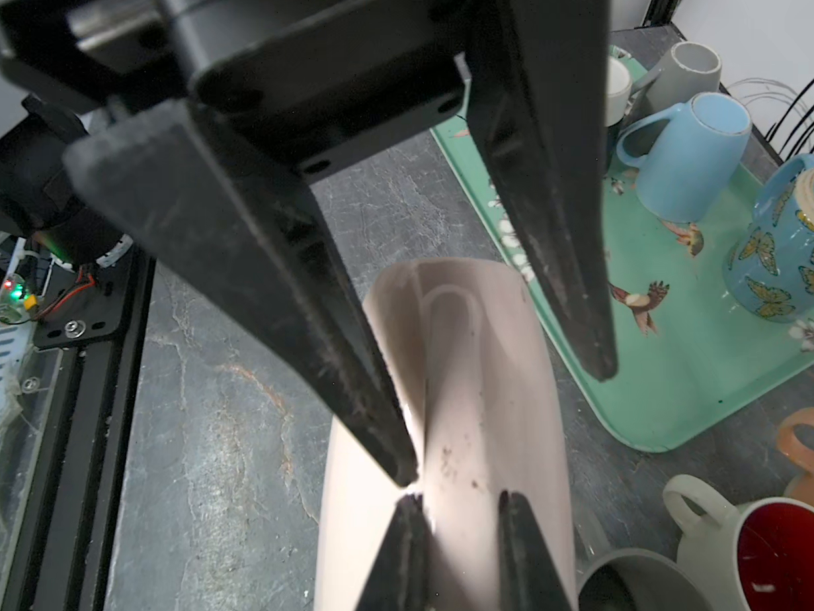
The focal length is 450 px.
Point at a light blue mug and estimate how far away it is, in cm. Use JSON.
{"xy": [689, 163], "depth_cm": 43.1}
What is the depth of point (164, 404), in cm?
36.8
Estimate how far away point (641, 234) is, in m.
0.471
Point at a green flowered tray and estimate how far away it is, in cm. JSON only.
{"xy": [715, 357], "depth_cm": 40.3}
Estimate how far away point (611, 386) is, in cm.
38.6
